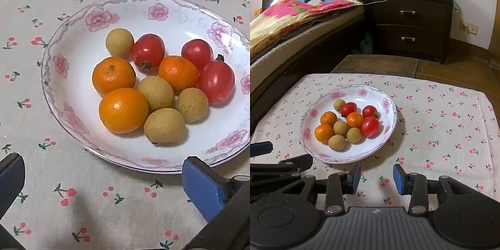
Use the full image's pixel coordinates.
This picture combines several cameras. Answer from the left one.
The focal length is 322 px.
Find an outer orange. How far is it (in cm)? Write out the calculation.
Position in the image: (123, 110)
Edges: (100, 119), (147, 102)
Size in pixels = sqrt((147 - 100)^2 + (119 - 102)^2) = 50 px
True size: about 3.6 cm
Depth = focal length * true size / size in pixels = 322 * 3.6 / 50 = 23.2 cm
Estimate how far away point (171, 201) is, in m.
0.22
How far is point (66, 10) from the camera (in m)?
0.35
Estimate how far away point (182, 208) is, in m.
0.21
